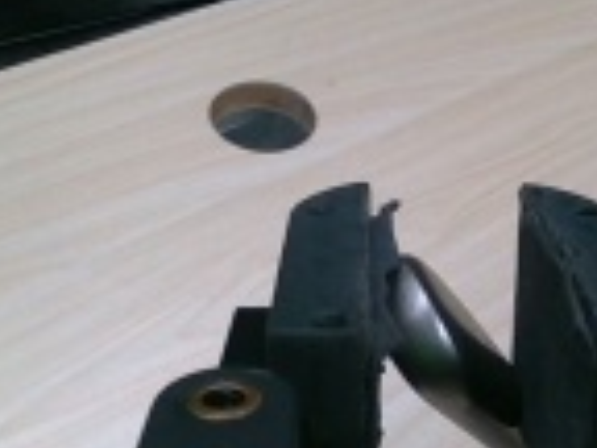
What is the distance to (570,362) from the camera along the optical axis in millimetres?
81

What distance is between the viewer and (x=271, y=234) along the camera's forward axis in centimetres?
37.3

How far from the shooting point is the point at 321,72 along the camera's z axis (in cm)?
44.8

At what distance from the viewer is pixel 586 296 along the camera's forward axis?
0.261 ft

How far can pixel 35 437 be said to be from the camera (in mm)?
305

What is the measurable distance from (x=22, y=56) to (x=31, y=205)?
1104 millimetres

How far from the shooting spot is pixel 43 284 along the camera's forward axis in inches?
13.64

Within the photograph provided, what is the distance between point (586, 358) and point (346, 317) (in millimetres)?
21

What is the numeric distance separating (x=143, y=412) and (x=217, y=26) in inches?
8.88

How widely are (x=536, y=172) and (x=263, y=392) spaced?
0.364 metres

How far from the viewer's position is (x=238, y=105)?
42.6 cm

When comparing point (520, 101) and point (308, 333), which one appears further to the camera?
point (520, 101)

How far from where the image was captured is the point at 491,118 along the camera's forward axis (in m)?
0.438

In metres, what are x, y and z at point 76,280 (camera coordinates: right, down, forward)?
(-0.083, 0.021, 0.350)

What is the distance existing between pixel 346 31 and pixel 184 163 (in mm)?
132

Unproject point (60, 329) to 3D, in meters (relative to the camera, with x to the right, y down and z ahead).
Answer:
(-0.085, 0.038, 0.334)

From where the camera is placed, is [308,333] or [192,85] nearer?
[308,333]

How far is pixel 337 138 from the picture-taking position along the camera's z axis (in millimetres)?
416

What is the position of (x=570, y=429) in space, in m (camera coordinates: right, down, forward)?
(0.025, 0.019, 0.081)

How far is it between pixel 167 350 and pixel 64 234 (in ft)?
0.228
